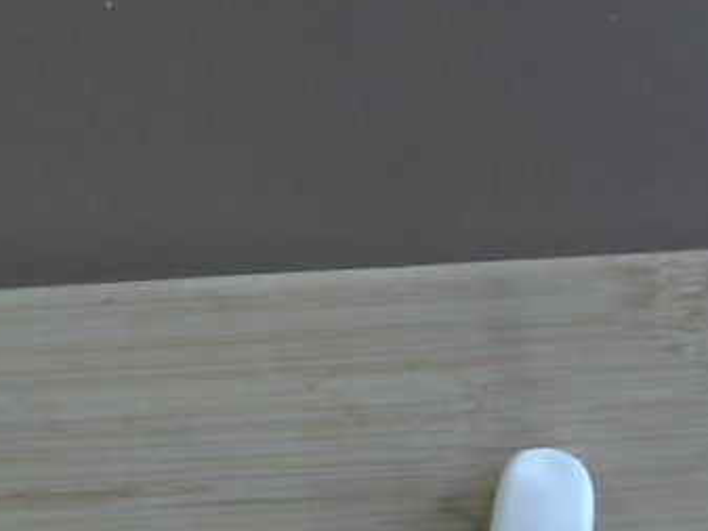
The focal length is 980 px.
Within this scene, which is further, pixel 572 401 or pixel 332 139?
pixel 332 139

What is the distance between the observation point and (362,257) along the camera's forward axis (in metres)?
0.196

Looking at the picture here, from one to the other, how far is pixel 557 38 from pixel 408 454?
8.9 cm

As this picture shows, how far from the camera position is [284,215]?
0.199m

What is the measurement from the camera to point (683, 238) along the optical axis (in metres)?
0.188

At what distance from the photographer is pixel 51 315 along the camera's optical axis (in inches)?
7.28

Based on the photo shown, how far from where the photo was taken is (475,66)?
199 millimetres

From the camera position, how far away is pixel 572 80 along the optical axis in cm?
19.6

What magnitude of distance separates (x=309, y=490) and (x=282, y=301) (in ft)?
0.113

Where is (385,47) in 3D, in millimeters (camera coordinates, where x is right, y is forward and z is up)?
(7, 202, 44)

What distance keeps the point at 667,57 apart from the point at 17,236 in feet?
0.441

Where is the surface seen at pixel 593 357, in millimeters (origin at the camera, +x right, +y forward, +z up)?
(43, 171, -16)

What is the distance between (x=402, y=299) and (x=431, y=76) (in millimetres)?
50

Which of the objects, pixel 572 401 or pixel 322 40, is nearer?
pixel 572 401

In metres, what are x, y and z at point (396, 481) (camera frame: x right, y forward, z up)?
(0.007, 0.172, -0.039)

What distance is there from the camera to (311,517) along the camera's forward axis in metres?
0.173

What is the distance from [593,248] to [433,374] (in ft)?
0.142

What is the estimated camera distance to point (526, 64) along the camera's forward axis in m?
0.198

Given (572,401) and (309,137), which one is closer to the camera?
(572,401)

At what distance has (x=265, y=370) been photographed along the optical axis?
0.178 metres

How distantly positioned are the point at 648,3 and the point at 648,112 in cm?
2.2
